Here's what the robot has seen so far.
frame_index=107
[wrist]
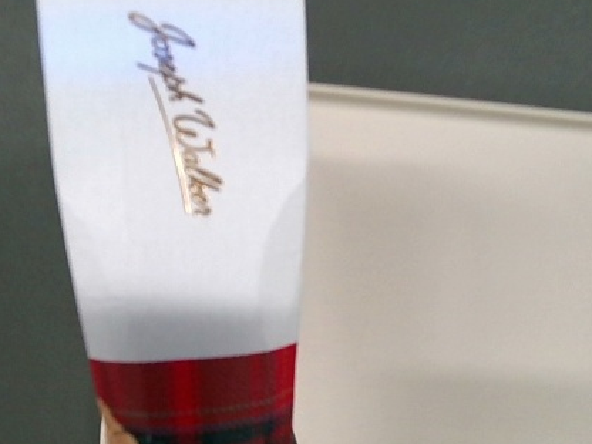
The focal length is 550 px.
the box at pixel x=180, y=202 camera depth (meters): 0.080
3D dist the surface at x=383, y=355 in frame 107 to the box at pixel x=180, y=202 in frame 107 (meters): 0.286
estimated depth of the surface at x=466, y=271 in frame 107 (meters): 0.345
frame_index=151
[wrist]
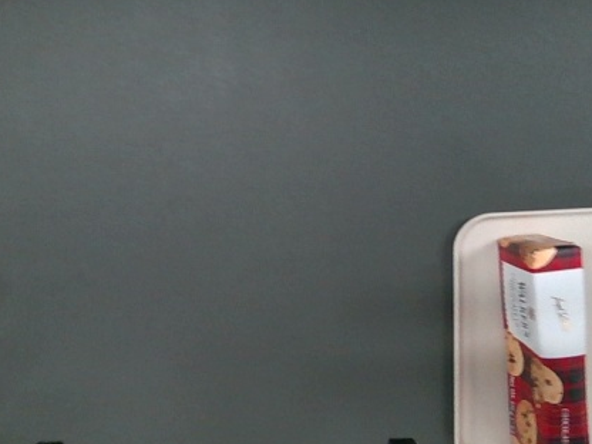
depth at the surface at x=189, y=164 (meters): 0.547
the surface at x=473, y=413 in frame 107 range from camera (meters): 0.348
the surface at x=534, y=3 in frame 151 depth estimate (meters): 0.513
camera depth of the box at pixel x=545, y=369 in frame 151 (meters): 0.462
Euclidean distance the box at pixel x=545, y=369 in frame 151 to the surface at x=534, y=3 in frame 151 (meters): 0.318
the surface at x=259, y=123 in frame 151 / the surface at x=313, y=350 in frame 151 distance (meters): 0.234
